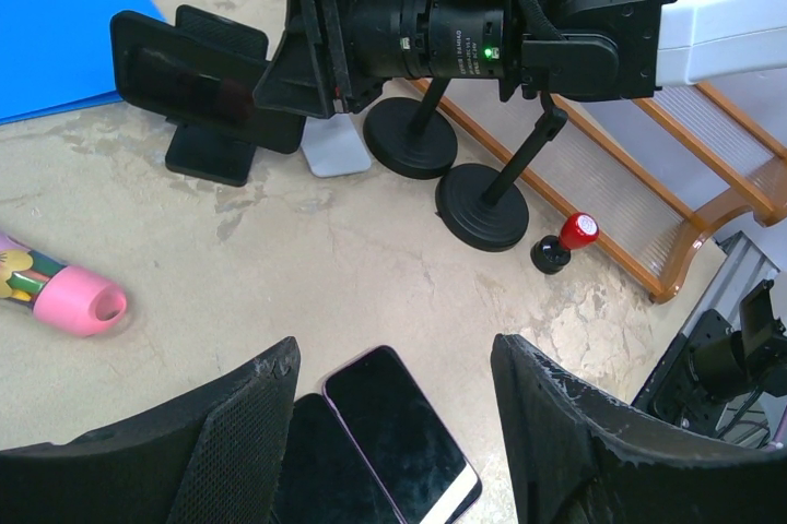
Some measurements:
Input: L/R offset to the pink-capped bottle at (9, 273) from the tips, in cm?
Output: left 25.8 cm
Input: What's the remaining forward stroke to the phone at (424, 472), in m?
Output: about 0.047 m
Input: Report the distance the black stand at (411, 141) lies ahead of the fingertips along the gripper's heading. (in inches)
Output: about 14.7 in
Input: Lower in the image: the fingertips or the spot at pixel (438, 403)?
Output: the spot at pixel (438, 403)
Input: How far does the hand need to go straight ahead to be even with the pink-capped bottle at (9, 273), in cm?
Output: about 11.3 cm
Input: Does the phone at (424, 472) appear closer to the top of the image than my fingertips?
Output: no
